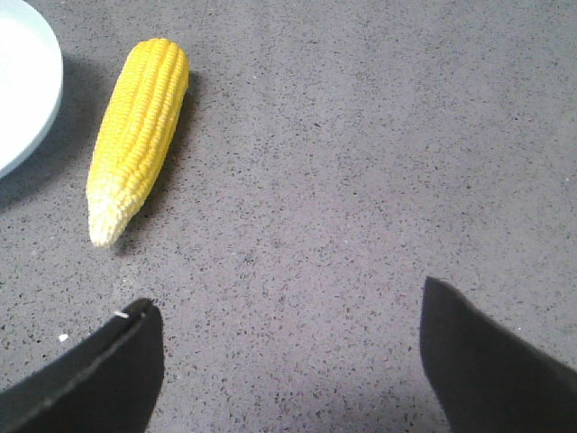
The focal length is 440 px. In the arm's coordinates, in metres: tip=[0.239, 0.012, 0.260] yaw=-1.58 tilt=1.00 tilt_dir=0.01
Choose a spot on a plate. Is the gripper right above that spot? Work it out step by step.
Plate: pixel (31, 56)
Where the gripper would land: below the picture
Gap right in the picture ≈ -0.233 m
Gap up in the picture ≈ 0.298 m
Picture right, in the arm's axes = (cos(yaw), sin(yaw)) = (cos(-1.58), sin(-1.58)) = (-0.009, -1.000)
Picture up, in the arm's axes = (-sin(yaw), cos(yaw)) = (1.000, -0.009)
Move = gap right × picture right + gap up × picture up = -0.233 × (-0.009, -1.000) + 0.298 × (1.000, -0.009) = (0.300, 0.230) m
Goal = tip + move = (0.239, 0.012) + (0.300, 0.230) = (0.539, 0.242) m
Distance to move = √(0.300² + 0.230²) = 0.378 m
Lined up (within 0.02 m)? 0.378 ≥ 0.02, so no
